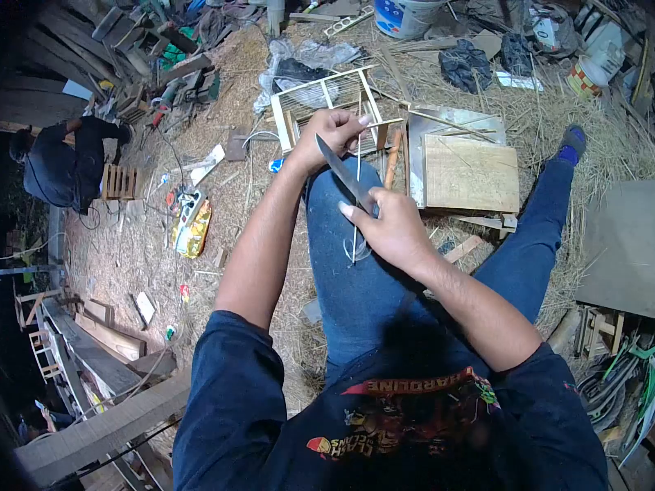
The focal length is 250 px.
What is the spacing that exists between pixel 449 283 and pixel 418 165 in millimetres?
447

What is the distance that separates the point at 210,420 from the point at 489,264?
2.044 ft

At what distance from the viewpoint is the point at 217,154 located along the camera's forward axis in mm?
1011

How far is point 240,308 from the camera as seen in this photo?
31.6cm

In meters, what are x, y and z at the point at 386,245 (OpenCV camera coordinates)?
(0.071, 0.000, 0.299)

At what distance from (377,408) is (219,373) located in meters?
0.20

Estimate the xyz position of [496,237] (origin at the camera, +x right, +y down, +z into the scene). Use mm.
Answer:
(576, -32, 725)

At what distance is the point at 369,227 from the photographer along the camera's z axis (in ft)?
1.02

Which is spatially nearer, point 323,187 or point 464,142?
point 323,187

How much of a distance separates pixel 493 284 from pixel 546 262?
162 mm

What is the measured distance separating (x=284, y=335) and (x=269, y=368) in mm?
695

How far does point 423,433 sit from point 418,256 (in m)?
0.21

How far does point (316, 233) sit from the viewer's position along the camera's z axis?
0.40 meters

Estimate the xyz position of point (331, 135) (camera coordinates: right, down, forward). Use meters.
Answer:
(0.003, -0.151, 0.323)

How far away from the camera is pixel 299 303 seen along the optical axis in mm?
927

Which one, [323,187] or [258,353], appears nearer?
[258,353]

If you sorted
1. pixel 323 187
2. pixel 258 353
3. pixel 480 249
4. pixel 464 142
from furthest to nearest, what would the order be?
pixel 480 249 > pixel 464 142 > pixel 323 187 > pixel 258 353

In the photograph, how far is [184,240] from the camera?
3.525 ft

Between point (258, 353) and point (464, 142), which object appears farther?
point (464, 142)

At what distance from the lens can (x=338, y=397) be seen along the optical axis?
310 mm

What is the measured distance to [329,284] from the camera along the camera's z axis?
0.41 metres

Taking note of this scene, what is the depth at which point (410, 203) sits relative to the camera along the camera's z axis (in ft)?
1.00

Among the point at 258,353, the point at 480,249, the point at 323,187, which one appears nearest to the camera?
the point at 258,353
